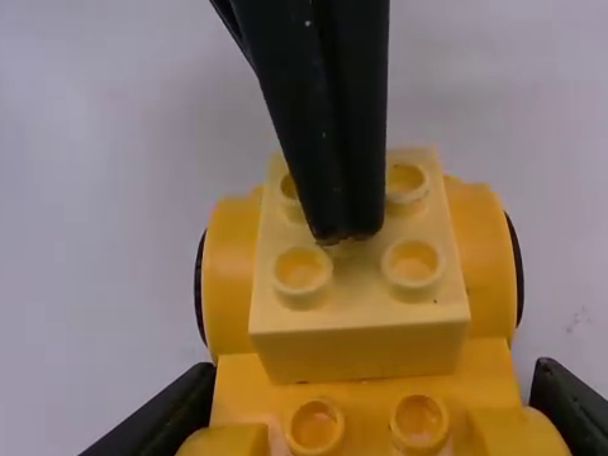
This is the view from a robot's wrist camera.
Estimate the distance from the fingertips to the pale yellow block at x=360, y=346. around 2.0 centimeters
